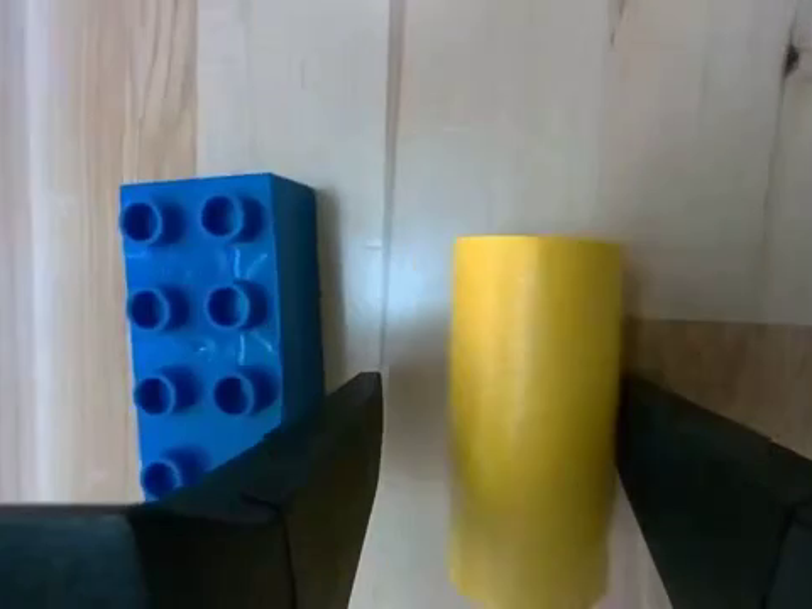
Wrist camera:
camera depth of the blue eight-stud brick near x=215, y=330 ... 9.9 centimetres
the blue eight-stud brick near x=215, y=330 left/right of gripper ... left
fingertip-to-yellow cylinder block near x=537, y=406 distance ... 2.1 centimetres
